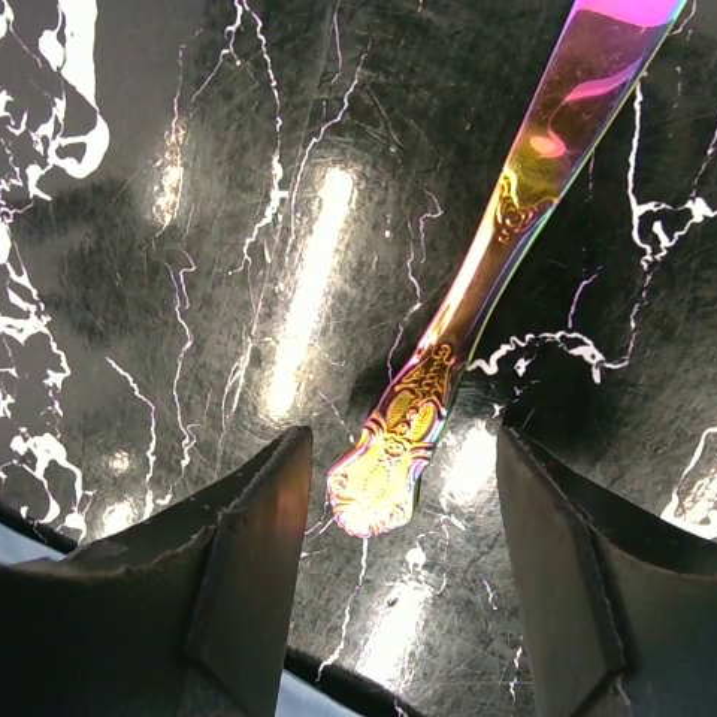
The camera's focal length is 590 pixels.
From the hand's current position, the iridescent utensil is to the right.
